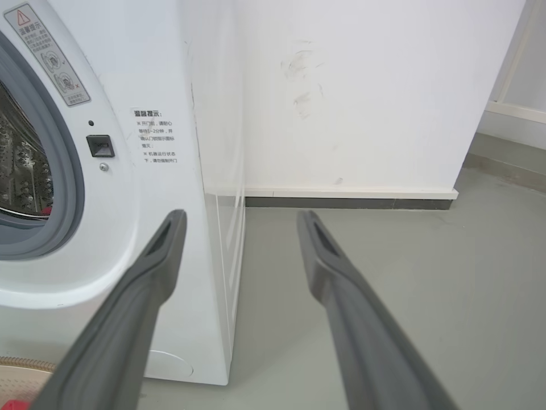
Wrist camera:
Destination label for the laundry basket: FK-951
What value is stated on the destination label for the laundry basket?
The destination label states FK-951.

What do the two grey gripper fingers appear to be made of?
They appear to be made of plastic or a rubber-like material.

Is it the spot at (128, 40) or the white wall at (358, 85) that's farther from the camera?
the white wall at (358, 85)

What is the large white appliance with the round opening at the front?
A front-loading washing machine

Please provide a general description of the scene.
A white front-loading appliance with a round door opening stands on the left, beside a white wall with a few scuff marks. The floor is smooth and grey, and a dark strip runs along the foot of the wall. Two grey gripper fingers extend into the view from the bottom.

